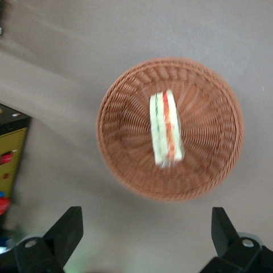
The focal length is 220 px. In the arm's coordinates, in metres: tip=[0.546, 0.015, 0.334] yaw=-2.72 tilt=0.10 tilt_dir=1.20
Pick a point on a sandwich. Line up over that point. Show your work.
Sandwich: at (166, 129)
Spot straight below the gripper: (166, 139)
Offset right in the image ≈ -0.001 m
Offset up in the image ≈ 0.014 m
Image right, in the arm's axes = (cos(yaw), sin(yaw)) = (cos(-2.72), sin(-2.72)) = (-0.912, -0.409)
Image up, in the arm's axes = (-sin(yaw), cos(yaw)) = (0.409, -0.912)
Move = offset right × image right + offset up × image up = -0.001 × (-0.912, -0.409) + 0.014 × (0.409, -0.912) = (0.007, -0.012) m
New position = tip + move = (0.546, 0.015) + (0.007, -0.012) = (0.553, 0.003) m
Distance to move = √(0.007² + (-0.012)²) = 0.014 m
Lined up already (within 0.02 m)? 0.014 < 0.02, so yes
